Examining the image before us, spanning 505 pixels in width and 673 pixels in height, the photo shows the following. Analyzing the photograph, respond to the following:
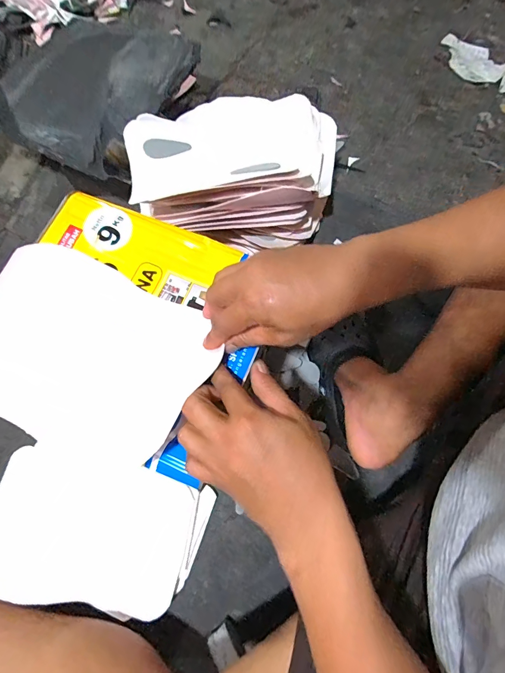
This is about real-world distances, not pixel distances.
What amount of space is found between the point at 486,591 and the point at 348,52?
3.276 ft

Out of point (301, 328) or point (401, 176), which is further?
point (401, 176)

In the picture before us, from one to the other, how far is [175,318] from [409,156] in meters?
0.634

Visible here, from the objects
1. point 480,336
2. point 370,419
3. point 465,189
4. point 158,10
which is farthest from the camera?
point 158,10

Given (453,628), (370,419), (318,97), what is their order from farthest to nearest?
(318,97) → (370,419) → (453,628)

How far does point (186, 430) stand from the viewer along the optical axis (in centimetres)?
27.0

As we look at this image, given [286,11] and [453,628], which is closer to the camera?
[453,628]

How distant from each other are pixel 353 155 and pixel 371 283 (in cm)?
54.3

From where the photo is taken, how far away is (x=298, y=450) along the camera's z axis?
9.68 inches

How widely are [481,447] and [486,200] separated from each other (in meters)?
0.216

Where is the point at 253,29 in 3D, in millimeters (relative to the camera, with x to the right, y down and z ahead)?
(2, -736, 820)

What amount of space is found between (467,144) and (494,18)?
1.209 ft

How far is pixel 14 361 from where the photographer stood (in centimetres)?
33.1

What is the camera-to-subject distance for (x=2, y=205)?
0.654 metres

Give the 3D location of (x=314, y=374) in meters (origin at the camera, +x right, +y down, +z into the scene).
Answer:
(0.093, 0.056, 0.508)

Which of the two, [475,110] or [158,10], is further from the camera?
[158,10]

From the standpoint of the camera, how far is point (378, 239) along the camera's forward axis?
261mm

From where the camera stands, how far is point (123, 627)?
410 millimetres

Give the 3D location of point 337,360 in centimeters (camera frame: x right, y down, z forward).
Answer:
(12.0, 3.4, 48.6)

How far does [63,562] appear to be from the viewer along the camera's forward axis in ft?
1.438

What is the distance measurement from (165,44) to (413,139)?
1.684 feet

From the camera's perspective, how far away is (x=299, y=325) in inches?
10.13

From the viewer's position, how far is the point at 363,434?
0.446 meters
